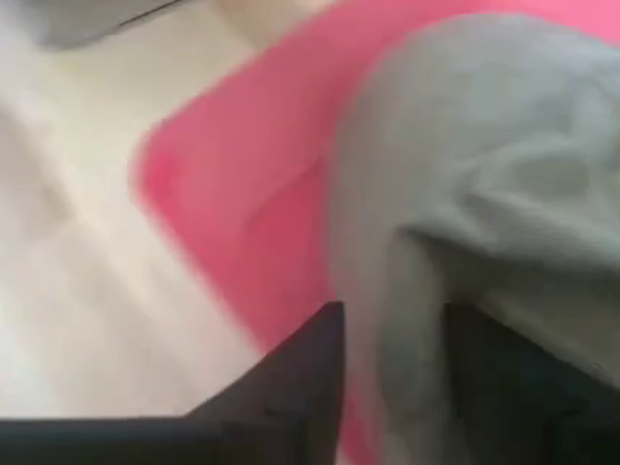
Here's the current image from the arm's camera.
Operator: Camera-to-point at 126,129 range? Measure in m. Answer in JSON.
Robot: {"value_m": 0.228}
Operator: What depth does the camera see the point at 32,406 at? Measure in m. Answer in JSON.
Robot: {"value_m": 0.193}
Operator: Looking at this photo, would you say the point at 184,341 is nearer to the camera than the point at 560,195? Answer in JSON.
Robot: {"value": false}
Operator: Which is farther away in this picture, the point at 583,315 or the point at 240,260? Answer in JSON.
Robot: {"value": "point at 240,260"}
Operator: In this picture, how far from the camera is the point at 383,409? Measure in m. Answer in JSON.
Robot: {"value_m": 0.104}
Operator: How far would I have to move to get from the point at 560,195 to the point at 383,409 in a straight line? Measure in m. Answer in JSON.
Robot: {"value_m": 0.064}
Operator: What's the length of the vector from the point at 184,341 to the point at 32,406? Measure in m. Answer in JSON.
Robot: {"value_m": 0.064}
